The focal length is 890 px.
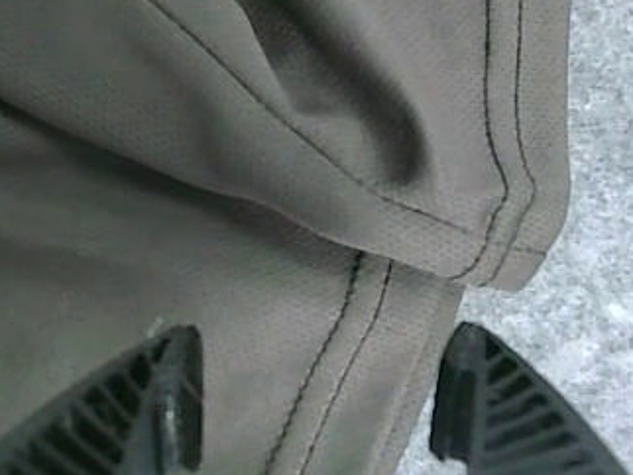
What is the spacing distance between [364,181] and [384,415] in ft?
0.151

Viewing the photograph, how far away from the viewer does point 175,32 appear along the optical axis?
150 millimetres

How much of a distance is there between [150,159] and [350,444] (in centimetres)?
6.5

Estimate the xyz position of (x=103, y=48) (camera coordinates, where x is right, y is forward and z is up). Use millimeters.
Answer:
(-37, 151, 33)

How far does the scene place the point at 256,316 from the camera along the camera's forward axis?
0.518 feet

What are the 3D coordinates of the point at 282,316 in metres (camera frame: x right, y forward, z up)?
(-0.006, 0.159, -0.014)

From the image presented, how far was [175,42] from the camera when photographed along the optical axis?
0.491ft

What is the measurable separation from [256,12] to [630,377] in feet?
0.331

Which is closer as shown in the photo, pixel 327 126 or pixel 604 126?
pixel 327 126

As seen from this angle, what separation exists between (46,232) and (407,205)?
0.063 meters

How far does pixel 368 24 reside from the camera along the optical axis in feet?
0.514

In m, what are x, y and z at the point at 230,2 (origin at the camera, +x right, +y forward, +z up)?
(-0.015, 0.152, 0.041)

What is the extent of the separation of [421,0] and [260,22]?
3.0cm

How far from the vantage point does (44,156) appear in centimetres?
15.6

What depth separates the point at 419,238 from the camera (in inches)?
6.07

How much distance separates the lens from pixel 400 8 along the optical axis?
6.39 inches

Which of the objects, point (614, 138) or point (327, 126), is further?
point (614, 138)

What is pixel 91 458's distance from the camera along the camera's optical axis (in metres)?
0.100

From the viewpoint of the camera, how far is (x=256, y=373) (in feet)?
0.525

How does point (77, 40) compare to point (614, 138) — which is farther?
point (614, 138)

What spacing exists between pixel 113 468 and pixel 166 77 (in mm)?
74
